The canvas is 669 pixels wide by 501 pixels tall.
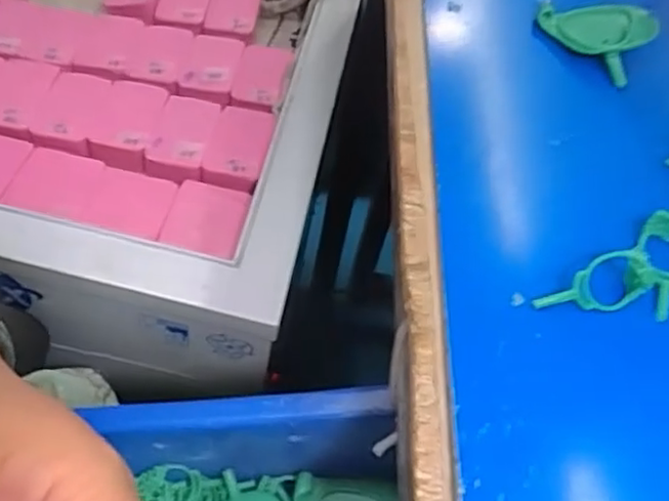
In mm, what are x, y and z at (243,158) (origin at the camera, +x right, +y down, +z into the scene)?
(-71, -72, 495)

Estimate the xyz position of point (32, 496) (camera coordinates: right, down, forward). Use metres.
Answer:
(-0.073, 0.058, 0.160)

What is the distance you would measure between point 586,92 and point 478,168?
8.4cm

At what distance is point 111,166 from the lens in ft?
1.60

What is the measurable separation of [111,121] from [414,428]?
366mm

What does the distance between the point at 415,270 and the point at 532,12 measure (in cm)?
18.2

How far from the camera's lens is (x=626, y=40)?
1.070ft

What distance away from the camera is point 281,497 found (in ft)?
1.10

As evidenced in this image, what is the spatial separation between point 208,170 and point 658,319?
323 mm

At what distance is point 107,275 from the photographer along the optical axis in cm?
40.4

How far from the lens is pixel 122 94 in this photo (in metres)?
0.51

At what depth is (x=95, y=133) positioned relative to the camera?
1.586 feet

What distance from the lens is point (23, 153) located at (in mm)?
478

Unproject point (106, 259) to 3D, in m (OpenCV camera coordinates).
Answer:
(-0.147, 0.004, 0.412)

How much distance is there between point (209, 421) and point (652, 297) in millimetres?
181

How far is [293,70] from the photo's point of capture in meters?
0.55

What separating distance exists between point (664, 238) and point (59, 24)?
0.50 metres

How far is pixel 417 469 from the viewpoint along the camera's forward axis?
0.22 meters
